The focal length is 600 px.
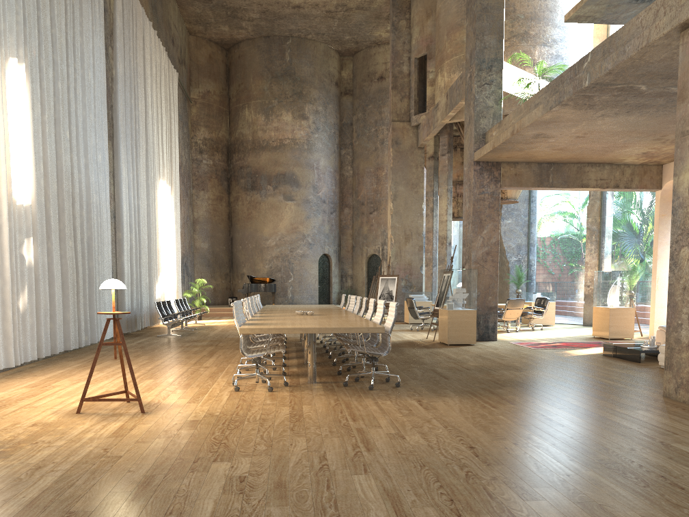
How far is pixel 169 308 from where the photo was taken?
1552 centimetres

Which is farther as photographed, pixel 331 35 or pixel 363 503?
pixel 331 35

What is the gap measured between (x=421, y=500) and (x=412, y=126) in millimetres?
17934

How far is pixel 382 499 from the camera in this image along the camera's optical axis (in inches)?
130

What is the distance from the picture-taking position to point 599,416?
5.49 meters

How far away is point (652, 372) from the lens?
8.32 metres

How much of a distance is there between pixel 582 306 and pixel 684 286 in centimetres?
2913

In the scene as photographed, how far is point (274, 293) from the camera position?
81.7ft

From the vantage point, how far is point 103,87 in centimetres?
1328

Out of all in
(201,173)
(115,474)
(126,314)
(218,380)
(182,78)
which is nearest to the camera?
(115,474)

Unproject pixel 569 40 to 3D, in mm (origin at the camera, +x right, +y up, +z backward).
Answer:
(5873, 5629, -16598)

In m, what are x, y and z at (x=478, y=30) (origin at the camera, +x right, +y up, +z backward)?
(2.81, 4.72, -13.31)

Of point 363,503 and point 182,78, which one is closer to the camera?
point 363,503

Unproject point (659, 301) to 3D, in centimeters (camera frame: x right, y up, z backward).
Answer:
(710, -98, -1350)

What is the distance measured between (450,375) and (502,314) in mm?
8022

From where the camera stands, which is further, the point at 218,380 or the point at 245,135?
the point at 245,135

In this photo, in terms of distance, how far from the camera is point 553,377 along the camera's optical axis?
7.88 m

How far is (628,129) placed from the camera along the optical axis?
34.6 feet

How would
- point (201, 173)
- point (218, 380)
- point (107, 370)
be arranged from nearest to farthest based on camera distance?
point (218, 380), point (107, 370), point (201, 173)

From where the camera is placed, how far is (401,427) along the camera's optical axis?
16.6 feet

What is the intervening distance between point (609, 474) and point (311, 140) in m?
24.0

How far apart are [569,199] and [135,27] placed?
29549 millimetres

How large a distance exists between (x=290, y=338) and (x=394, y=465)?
387 inches
